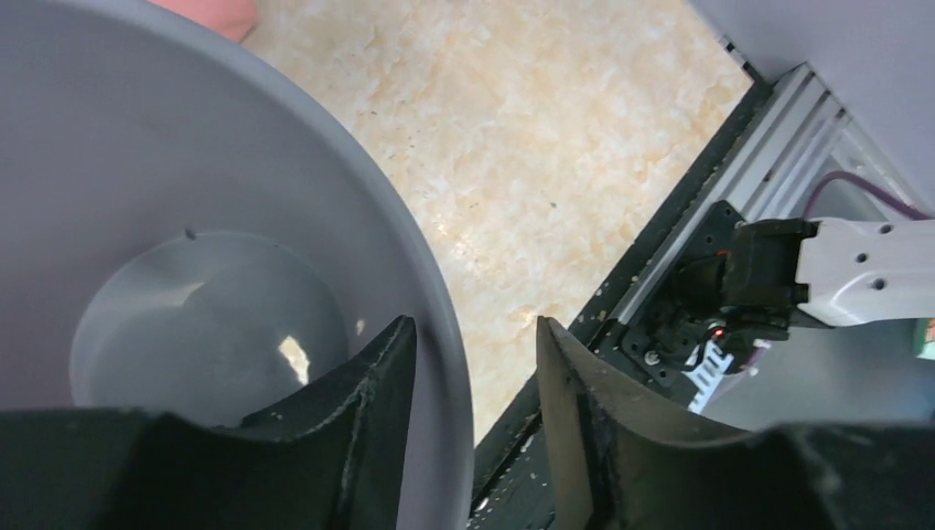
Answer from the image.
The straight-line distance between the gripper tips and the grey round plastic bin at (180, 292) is 286 mm.
